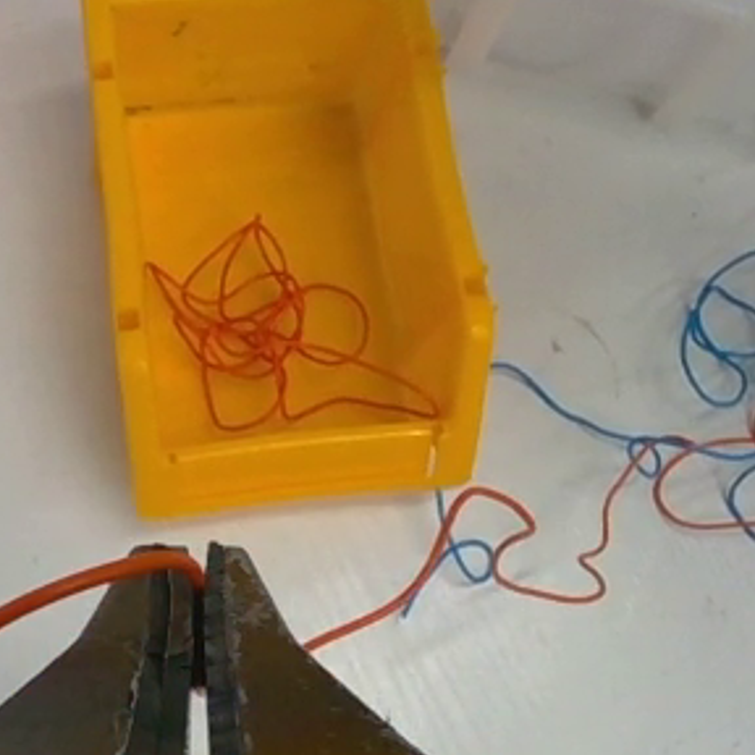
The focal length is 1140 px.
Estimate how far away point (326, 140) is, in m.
0.461
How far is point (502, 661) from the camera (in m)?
0.418
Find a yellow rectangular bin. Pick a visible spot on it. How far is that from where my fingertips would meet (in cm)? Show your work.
Where the fingertips would meet: at (203, 575), depth ≈ 14.9 cm
Yellow rectangular bin: at (294, 271), depth ≈ 44.7 cm
Forward = object depth - fingertip depth = 44.7 - 14.9 = 29.8 cm
Right of the fingertips ≈ 3.3 cm
Down from the fingertips ≈ -8.2 cm
Straight-line distance = sqrt(forward^2 + right^2 + down^2) = sqrt(29.8^2 + 3.3^2 + (-8.2)^2) = 31.1 cm
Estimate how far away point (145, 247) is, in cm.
44.4
